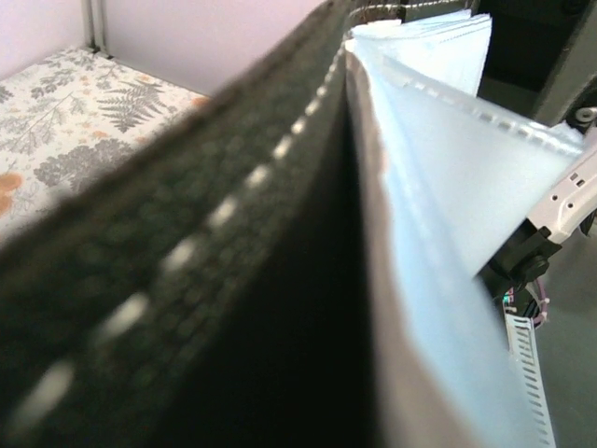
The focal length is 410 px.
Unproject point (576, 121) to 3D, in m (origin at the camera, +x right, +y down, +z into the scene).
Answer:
(0.108, -0.040, 0.149)

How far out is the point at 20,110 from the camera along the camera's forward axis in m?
0.604

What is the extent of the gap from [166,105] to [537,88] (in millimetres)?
641

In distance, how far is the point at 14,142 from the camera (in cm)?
55.9

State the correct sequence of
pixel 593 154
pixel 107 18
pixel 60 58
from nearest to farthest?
pixel 593 154 < pixel 60 58 < pixel 107 18

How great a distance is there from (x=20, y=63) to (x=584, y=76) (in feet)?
2.603

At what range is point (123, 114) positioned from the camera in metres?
0.656

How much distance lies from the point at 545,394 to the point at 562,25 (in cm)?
49.3

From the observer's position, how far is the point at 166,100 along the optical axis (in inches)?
27.97

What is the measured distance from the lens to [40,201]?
50.7cm

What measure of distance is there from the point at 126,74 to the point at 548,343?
80.8 cm

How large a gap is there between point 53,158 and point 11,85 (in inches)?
7.16

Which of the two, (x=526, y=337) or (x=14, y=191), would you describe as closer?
(x=14, y=191)

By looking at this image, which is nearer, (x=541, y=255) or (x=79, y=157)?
(x=541, y=255)

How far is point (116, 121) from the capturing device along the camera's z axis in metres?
0.640

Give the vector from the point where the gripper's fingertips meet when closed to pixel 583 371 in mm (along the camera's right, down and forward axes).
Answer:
(382, 167, 429)

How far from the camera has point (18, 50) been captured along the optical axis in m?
0.654

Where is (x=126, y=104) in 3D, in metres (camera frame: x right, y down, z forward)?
(-0.280, -0.196, 0.675)

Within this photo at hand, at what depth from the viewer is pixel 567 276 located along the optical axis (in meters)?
0.651

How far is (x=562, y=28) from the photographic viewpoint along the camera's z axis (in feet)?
0.484

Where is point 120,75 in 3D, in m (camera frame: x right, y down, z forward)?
(-0.312, -0.263, 0.728)

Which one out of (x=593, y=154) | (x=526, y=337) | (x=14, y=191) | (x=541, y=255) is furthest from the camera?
(x=526, y=337)

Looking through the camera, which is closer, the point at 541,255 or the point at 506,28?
the point at 506,28

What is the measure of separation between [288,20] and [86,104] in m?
0.359

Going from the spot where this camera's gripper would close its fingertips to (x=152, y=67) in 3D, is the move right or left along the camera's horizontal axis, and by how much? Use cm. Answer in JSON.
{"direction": "left", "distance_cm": 29.7}

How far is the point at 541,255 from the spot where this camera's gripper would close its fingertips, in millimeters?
470

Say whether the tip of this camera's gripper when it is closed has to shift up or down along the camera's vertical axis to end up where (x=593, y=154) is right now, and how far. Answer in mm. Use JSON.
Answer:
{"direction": "up", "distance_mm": 110}
